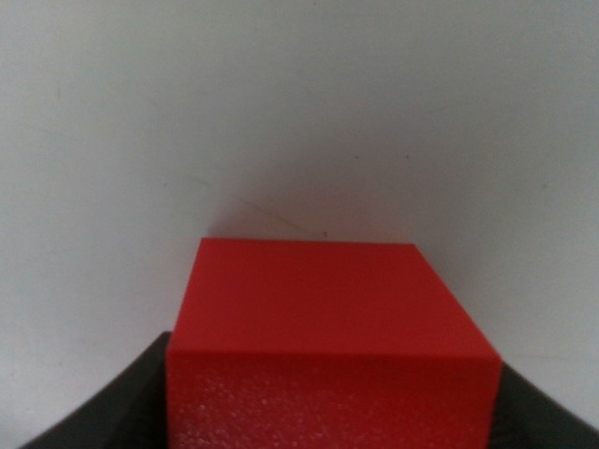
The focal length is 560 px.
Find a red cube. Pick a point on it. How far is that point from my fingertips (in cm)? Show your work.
Where the fingertips would meet: pixel (307, 379), depth ≈ 11.9 cm
Red cube: pixel (332, 354), depth ≈ 8.0 cm
Forward = object depth - fingertip depth = 8.0 - 11.9 = -3.9 cm
Right of the fingertips ≈ 0.1 cm
Down from the fingertips ≈ -1.4 cm
Distance = √(forward² + right² + down²) = √((-3.9)² + 0.1² + (-1.4)²) = 4.1 cm
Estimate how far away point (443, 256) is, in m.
0.124
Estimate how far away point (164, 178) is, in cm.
11.9
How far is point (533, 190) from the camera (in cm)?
12.0
